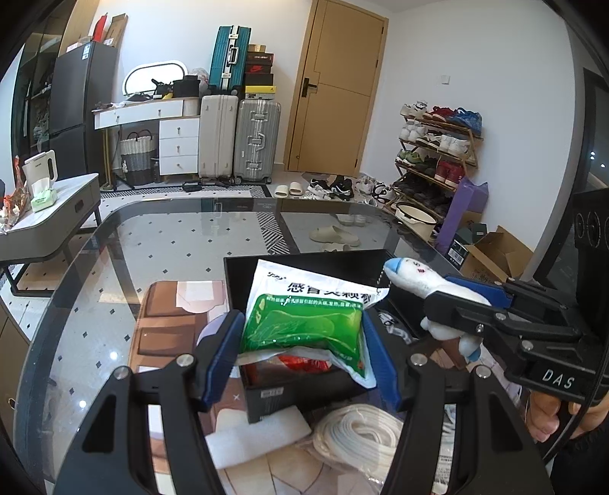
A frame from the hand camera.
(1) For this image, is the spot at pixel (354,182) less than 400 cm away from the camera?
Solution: Yes.
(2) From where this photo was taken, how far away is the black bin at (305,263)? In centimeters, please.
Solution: 21.9 cm.
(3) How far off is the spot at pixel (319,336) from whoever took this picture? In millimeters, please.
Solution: 108 mm.
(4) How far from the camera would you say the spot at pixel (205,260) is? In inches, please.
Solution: 12.1 in.
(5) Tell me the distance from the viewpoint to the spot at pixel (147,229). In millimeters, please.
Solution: 348 mm.
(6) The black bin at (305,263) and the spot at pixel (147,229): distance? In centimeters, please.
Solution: 31.2 cm.
